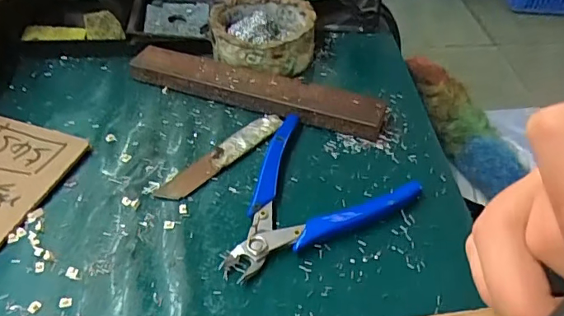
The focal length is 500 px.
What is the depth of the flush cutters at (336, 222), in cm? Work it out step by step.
Edge pixels: (298, 120), (219, 269)
True size: about 10.4 cm
Apparent size = sqrt((298 - 219)^2 + (269 - 120)^2) = 169 px
Distance = focal length * true size / apparent size = 500 * 10.4 / 169 = 30.8 cm
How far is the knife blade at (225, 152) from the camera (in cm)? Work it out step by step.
Edge pixels: (163, 198), (277, 116)
True size: about 9.4 cm
Apparent size = sqrt((277 - 163)^2 + (198 - 116)^2) = 140 px
Distance = focal length * true size / apparent size = 500 * 9.4 / 140 = 33.6 cm
